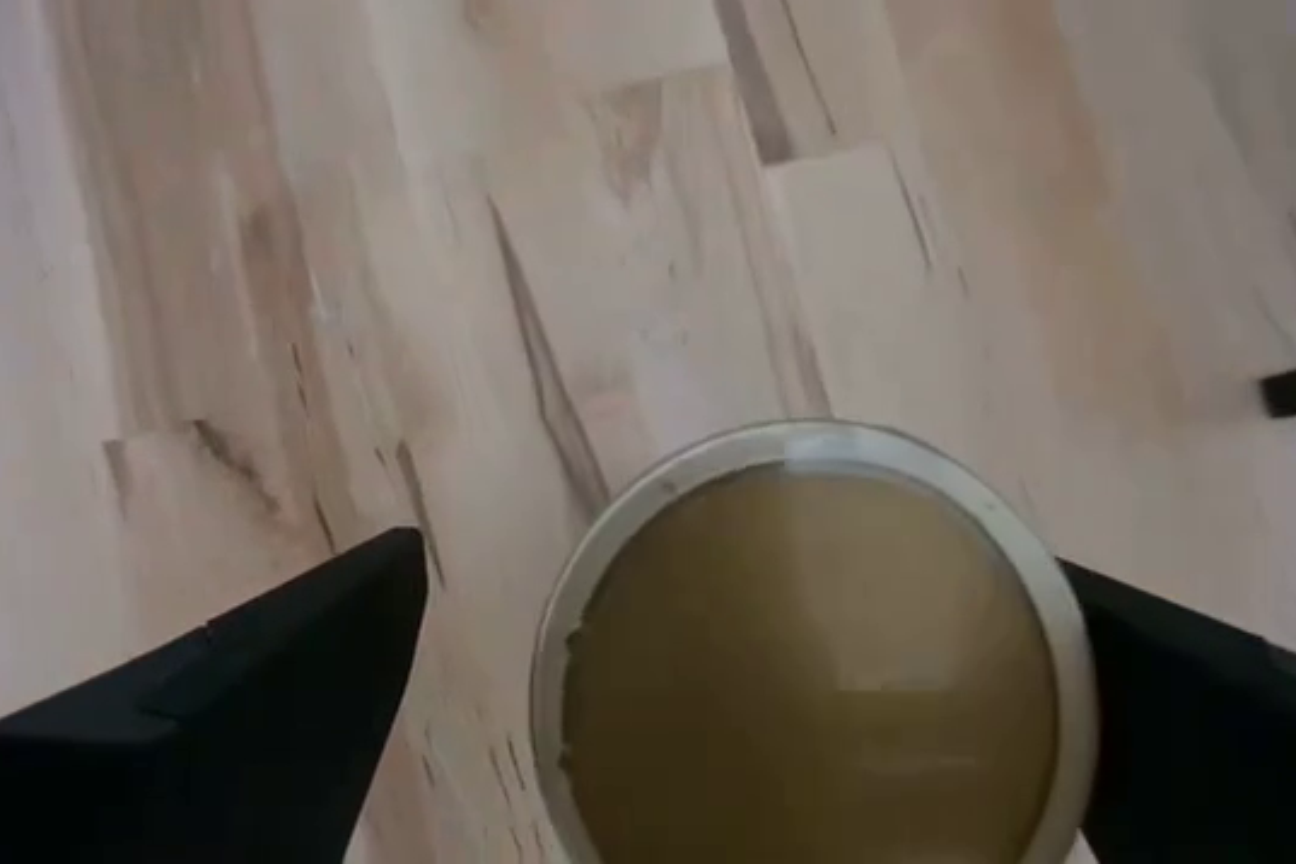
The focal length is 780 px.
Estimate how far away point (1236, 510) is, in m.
0.20
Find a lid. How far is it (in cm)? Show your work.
Position in the image: (812, 648)
Endpoints: (536, 641), (1087, 641)
Size in pixels = 1087 − 536 = 551 px
Physical size ≈ 5.6 cm
Distance = focal length × physical size / size in pixels = 780 × 5.6 / 551 = 7.9 cm
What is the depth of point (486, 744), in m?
0.19
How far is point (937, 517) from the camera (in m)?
0.08
